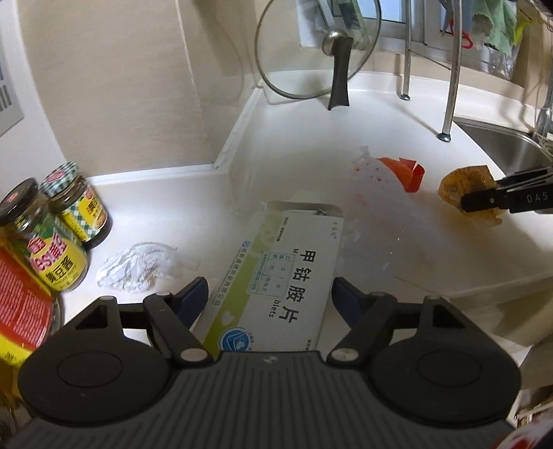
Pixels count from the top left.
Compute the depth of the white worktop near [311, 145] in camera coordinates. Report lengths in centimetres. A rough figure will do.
The camera is 39 centimetres from the white worktop near [311, 145].
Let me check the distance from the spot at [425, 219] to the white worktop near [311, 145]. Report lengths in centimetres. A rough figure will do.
The distance is about 21 centimetres.
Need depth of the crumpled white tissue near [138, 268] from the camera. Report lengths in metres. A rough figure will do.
About 0.20 metres from the camera.
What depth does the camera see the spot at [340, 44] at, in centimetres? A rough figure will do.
40 centimetres.
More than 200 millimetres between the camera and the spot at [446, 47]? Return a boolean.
True
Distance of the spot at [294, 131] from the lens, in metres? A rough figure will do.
Close to 0.43 metres.
